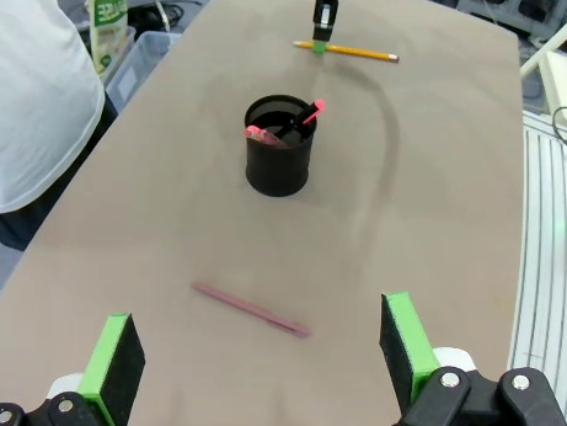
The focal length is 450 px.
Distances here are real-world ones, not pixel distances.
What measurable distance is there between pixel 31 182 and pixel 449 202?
0.64 meters

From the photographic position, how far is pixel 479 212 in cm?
57.1

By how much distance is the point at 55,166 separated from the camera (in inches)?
26.83

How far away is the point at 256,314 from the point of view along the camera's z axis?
19.06 inches

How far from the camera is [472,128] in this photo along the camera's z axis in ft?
2.12

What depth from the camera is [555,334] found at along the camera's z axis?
0.62 m

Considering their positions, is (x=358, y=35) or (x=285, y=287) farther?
(x=358, y=35)

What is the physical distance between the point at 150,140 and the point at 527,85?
2139 mm

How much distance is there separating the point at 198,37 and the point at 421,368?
2.366 feet

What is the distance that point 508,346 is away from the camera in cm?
47.9

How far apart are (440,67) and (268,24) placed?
0.31 m

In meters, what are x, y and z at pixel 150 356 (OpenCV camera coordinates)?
(-0.142, 0.157, 0.453)

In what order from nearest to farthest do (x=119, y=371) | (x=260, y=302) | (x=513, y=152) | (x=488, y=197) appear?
(x=119, y=371) < (x=260, y=302) < (x=488, y=197) < (x=513, y=152)

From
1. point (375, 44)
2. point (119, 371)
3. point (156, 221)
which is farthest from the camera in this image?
point (375, 44)

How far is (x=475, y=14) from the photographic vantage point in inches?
89.36

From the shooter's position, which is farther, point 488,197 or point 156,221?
point 488,197

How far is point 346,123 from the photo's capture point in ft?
2.07

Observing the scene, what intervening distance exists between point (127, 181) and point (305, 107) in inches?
9.85

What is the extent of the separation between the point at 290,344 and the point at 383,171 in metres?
0.26

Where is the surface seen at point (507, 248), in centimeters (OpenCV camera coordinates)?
(29.9, 4.9, 54.5)

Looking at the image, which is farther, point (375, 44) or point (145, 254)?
point (375, 44)

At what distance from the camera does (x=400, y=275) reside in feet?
1.71

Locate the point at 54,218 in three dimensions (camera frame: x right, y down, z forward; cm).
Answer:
(-29.6, 1.0, 52.7)
